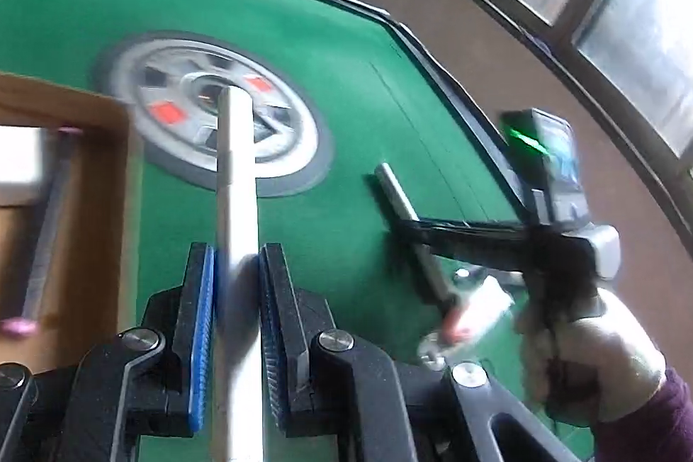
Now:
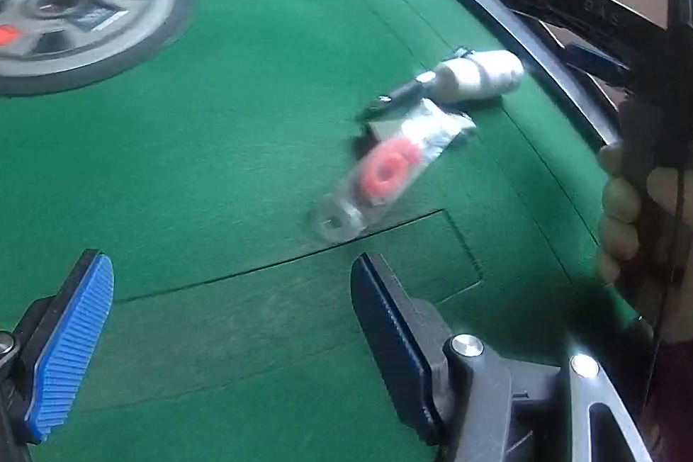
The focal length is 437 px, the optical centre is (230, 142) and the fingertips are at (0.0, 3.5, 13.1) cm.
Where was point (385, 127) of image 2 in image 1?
[463, 293]
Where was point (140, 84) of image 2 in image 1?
[295, 213]
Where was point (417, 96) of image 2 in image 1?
[483, 280]
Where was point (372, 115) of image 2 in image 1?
[454, 284]
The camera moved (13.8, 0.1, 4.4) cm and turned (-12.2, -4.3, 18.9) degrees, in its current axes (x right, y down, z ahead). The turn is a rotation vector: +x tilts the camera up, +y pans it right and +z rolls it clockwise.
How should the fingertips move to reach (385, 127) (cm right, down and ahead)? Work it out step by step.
Same point in image 1: (463, 293)
Lens distortion: too large to triangulate
Estimated depth ≈ 26.3 cm
Right of the camera ≈ 9.7 cm
Down from the camera ≈ -1.0 cm
Offset = (right, down, depth) - fingertips = (9.7, -1.0, 26.3) - (0.0, 3.5, 13.1) = (9.7, -4.5, 13.2) cm
Is that point where the fingertips would close? no
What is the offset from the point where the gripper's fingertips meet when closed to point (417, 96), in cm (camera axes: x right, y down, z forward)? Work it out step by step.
Same point in image 1: (483, 280)
Lens distortion: too large to triangulate
Estimated depth ≈ 28.5 cm
Right of the camera ≈ 13.1 cm
Down from the camera ≈ -3.2 cm
Offset = (right, down, depth) - fingertips = (13.1, -3.2, 28.5) - (0.0, 3.5, 13.1) = (13.1, -6.7, 15.4) cm
Is that point where the fingertips would close? no
